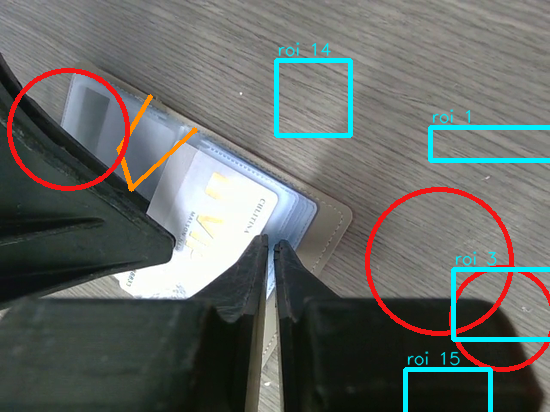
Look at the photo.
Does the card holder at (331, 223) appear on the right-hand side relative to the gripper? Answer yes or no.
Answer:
yes
